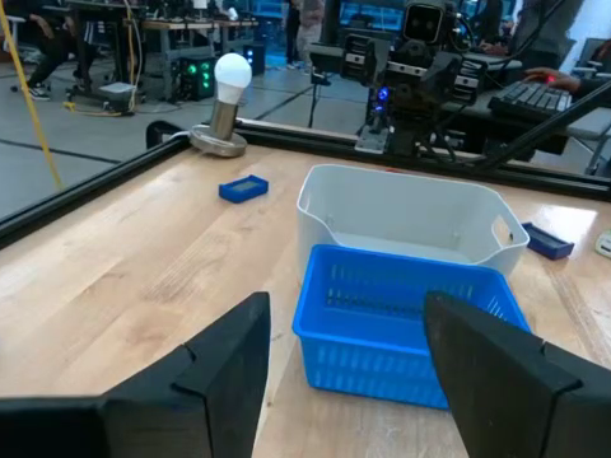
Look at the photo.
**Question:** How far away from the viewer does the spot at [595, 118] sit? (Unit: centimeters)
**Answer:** 79.9 cm

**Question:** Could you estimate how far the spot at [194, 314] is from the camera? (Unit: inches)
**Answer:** 13.3 in

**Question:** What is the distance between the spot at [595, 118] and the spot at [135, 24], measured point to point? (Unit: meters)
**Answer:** 4.070 m

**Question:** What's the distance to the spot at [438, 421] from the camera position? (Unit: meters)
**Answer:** 0.263 m

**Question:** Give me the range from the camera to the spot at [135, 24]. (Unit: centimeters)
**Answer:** 382.3 cm

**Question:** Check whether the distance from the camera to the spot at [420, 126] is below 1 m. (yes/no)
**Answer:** yes

